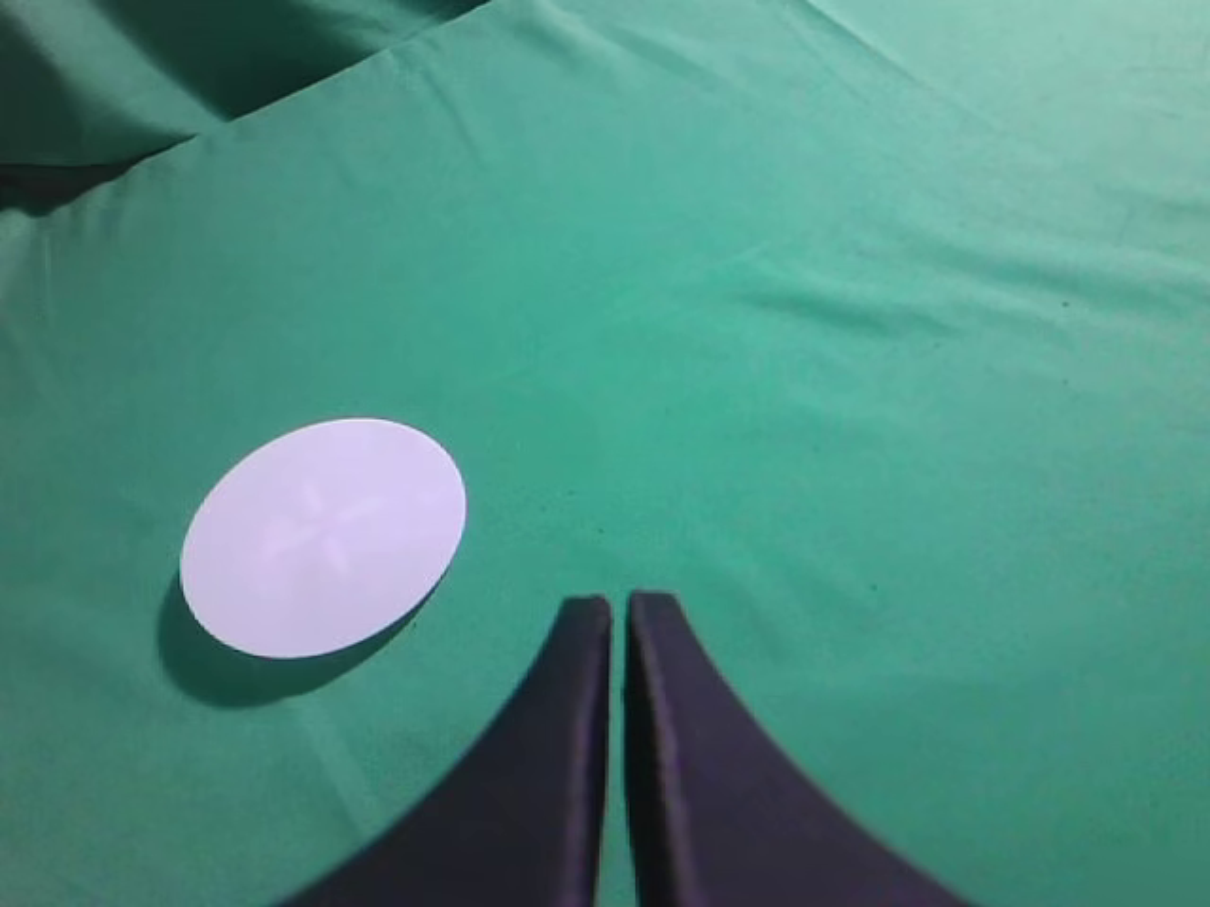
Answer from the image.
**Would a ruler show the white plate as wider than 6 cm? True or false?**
True

